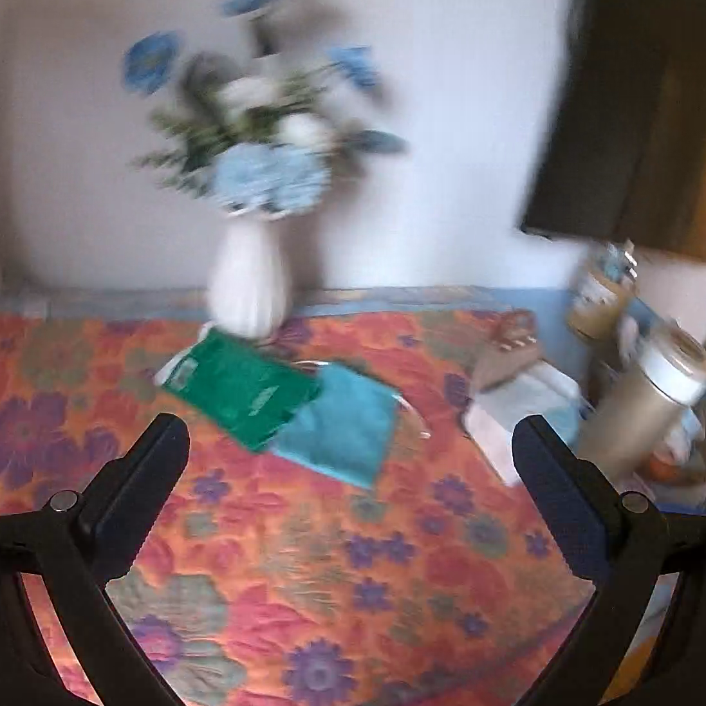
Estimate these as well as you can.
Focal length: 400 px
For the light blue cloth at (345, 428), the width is 9.2 cm.
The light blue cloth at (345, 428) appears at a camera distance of 35.3 cm.
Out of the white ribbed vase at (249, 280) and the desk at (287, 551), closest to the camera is the desk.
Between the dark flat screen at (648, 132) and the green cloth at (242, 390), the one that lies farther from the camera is the dark flat screen.
